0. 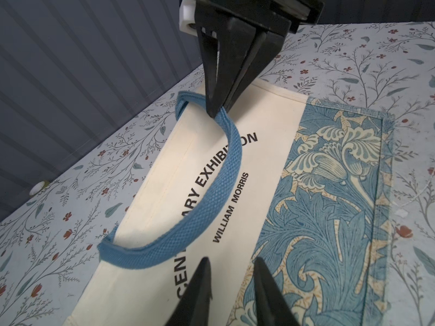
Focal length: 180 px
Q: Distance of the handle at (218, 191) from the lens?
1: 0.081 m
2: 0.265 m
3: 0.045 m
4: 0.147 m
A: 4
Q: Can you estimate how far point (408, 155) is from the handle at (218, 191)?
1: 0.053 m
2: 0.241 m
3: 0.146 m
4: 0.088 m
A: 2
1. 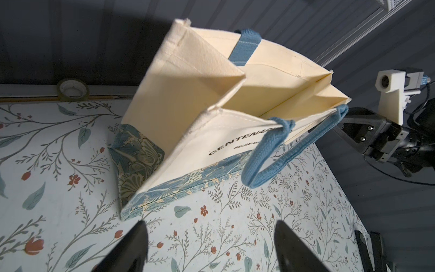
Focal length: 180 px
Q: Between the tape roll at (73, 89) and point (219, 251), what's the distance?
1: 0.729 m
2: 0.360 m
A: 2
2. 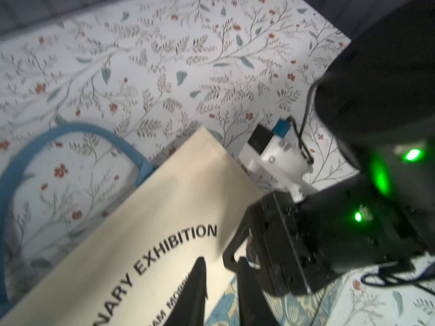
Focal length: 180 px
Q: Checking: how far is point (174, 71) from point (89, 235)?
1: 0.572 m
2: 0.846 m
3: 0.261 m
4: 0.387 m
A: 3
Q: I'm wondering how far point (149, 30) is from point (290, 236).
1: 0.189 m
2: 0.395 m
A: 2
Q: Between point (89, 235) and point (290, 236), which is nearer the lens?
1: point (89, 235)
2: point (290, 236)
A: 2
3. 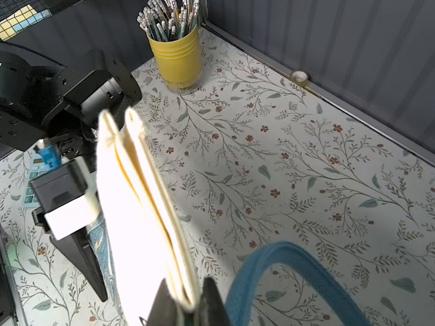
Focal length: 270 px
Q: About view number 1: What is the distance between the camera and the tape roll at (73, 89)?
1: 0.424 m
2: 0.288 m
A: 2
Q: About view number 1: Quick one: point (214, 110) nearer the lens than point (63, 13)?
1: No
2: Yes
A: 2
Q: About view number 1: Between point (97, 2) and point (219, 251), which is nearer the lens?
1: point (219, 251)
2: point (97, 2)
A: 2
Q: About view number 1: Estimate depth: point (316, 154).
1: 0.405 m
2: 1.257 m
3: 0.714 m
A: 3
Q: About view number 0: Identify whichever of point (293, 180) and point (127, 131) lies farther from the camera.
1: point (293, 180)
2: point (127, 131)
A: 2
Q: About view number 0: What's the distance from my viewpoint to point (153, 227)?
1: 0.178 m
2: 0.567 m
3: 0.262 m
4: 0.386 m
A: 1
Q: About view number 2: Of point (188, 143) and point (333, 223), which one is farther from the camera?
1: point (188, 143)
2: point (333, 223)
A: 1
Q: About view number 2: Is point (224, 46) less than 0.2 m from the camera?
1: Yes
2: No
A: 2
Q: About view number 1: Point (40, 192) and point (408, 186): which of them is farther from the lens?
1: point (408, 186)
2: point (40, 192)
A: 1
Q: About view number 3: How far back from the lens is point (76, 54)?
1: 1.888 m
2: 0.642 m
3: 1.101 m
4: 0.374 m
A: 2
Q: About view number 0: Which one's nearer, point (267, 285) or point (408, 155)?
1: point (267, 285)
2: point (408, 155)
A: 1
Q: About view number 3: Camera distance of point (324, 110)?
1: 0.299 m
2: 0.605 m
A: 2
